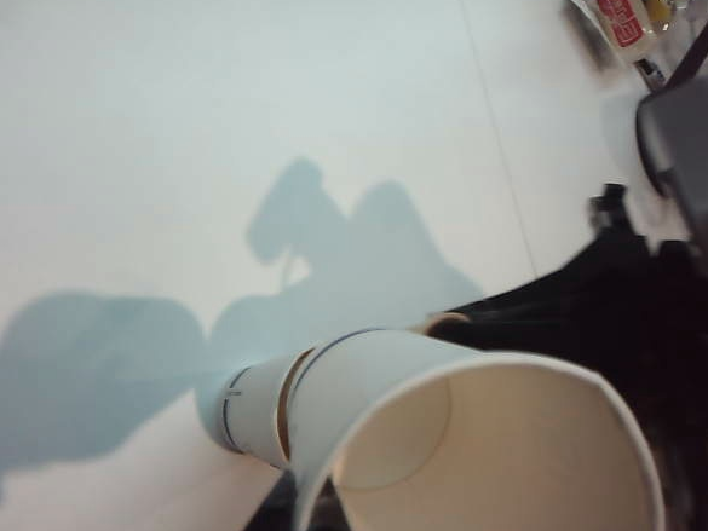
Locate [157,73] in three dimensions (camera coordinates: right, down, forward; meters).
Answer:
(-0.117, -0.115, 0.331)

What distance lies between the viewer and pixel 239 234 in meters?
0.350

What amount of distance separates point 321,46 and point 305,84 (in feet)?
0.121

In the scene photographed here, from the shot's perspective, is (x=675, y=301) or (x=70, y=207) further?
(x=70, y=207)

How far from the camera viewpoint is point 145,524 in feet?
0.957

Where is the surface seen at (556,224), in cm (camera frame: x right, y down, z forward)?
(21.6, -4.4, 58.8)

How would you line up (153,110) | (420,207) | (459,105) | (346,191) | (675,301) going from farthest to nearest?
(459,105), (420,207), (346,191), (153,110), (675,301)

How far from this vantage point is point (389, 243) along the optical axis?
1.416 ft

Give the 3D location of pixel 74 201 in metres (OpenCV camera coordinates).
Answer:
(-0.147, -0.034, 0.292)

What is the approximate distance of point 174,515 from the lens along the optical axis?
11.89 inches

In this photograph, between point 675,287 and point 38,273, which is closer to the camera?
point 675,287

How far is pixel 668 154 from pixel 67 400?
281mm

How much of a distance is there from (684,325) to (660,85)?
0.705 m

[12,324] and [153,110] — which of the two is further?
[153,110]

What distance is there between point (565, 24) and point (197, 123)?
1.682 ft

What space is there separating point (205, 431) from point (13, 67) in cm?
21.9

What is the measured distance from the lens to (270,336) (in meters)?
0.354

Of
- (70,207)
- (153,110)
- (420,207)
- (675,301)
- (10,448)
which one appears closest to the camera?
(675,301)

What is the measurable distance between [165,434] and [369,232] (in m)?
0.203

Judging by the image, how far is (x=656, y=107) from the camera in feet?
0.545

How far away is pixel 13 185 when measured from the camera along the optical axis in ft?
0.906

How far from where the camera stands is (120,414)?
0.292m

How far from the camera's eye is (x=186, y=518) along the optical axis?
305mm
